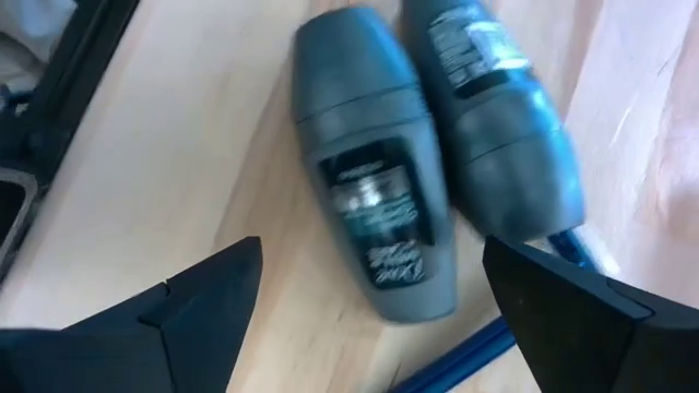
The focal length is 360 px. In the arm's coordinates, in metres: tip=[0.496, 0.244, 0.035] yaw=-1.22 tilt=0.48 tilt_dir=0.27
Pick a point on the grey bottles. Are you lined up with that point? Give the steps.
Grey bottles: at (376, 207)
Where the gripper would land: (378, 255)
Offset right in the image ≈ -0.002 m
Offset up in the image ≈ 0.016 m
Image right, in the arm's axes = (cos(yaw), sin(yaw)) = (cos(-1.22), sin(-1.22)) = (0.344, -0.939)
Image up, in the arm's axes = (-sin(yaw), cos(yaw)) = (0.939, 0.344)
Move = offset right * image right + offset up * image up = -0.002 * (0.344, -0.939) + 0.016 * (0.939, 0.344) = (0.014, 0.007) m
Goal = tip + move = (0.496, 0.244) + (0.014, 0.007) = (0.510, 0.251) m
Distance to move = sqrt(0.014^2 + 0.007^2) = 0.016 m
Lined up (within 0.02 m)? 0.016 < 0.02, so yes
